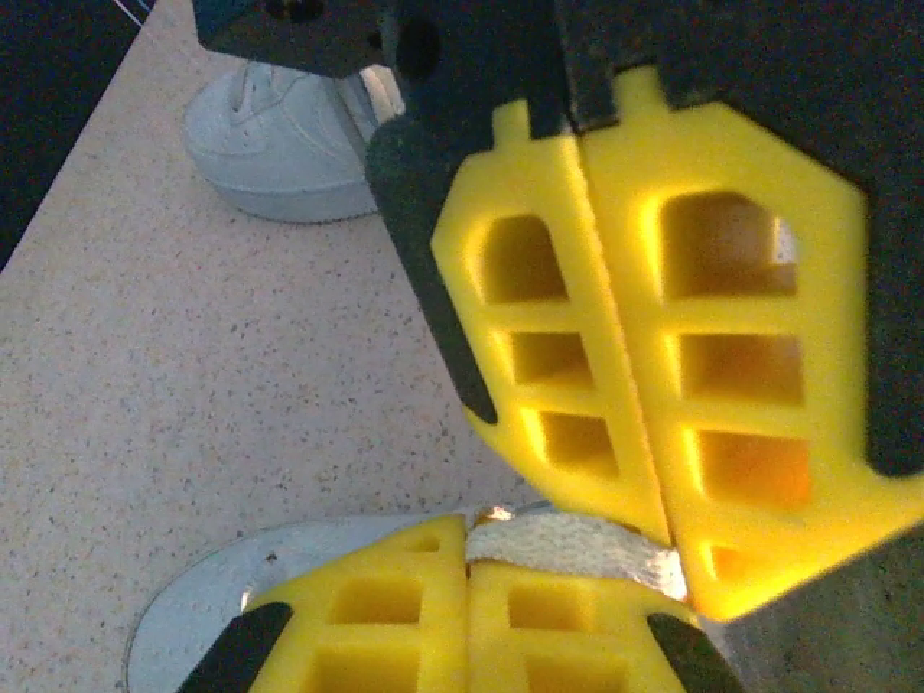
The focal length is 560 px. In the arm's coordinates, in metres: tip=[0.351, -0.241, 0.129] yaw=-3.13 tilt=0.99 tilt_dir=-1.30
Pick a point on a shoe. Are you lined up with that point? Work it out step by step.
Shoe: at (277, 136)
Going straight down, the gripper lands at: (595, 591)
Gap right in the picture ~ -0.116 m
Gap up in the picture ~ 0.191 m
Picture right, in the arm's axes = (cos(yaw), sin(yaw)) = (cos(-3.13), sin(-3.13)) = (-1.000, -0.012)
Picture up, in the arm's axes = (-sin(yaw), cos(yaw)) = (0.012, -1.000)
Move = gap right * picture right + gap up * picture up = -0.116 * (-1.000, -0.012) + 0.191 * (0.012, -1.000) = (0.118, -0.190) m
New position = tip + move = (0.351, -0.241) + (0.118, -0.190) = (0.469, -0.431) m
Length of the move = sqrt(0.118**2 + (-0.190)**2) = 0.224 m
Lined up (within 0.02 m)? 0.224 >= 0.02, so no
